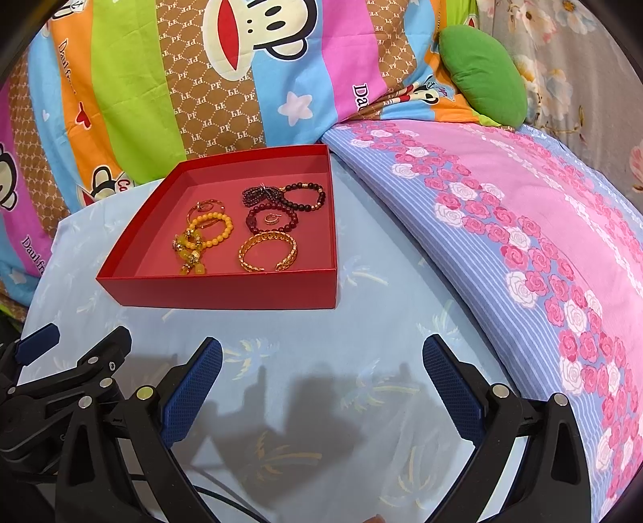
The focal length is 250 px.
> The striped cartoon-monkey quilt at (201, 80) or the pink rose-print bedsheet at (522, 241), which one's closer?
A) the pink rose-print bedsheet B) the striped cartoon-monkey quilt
A) the pink rose-print bedsheet
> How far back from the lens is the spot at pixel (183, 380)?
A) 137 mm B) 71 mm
B) 71 mm
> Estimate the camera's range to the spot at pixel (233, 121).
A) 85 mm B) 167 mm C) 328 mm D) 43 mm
C) 328 mm
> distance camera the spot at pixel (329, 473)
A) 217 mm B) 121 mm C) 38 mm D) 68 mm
B) 121 mm
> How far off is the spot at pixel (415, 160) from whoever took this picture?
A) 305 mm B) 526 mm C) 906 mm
A) 305 mm
